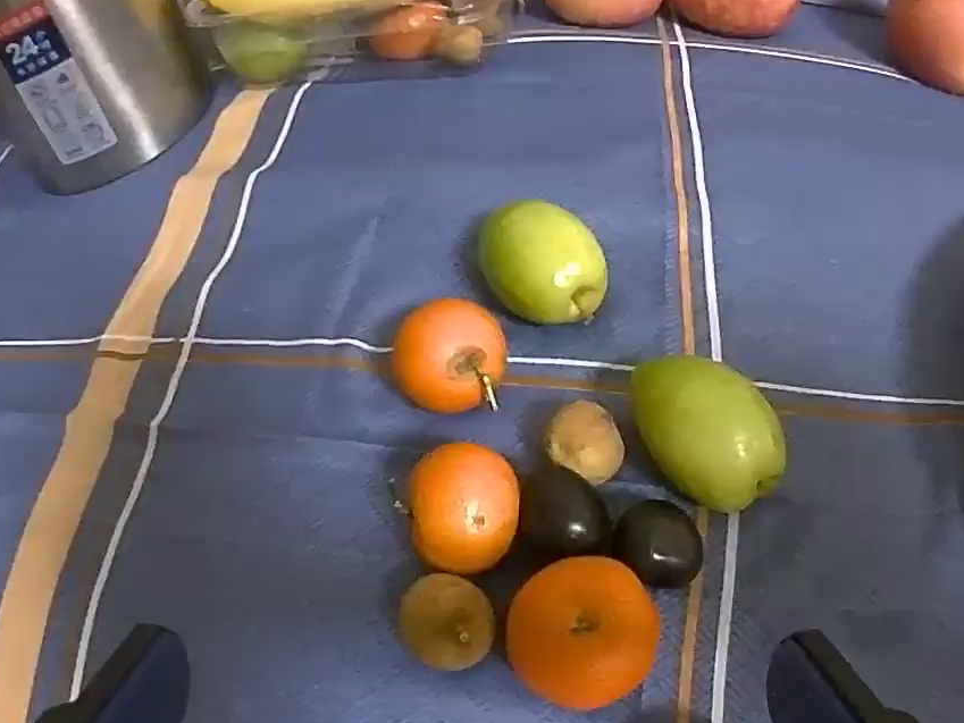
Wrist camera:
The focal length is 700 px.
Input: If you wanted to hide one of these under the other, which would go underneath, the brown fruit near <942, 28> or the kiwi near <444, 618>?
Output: The kiwi
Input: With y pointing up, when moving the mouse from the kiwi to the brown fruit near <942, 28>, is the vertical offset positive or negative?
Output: Positive
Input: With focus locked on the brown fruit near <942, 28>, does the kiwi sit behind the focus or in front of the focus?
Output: In front of the focus
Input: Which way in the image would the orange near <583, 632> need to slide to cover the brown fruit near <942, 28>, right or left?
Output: Right
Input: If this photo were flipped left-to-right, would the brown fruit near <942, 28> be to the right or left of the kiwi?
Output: Left
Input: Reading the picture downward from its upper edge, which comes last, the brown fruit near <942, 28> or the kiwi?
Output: The kiwi
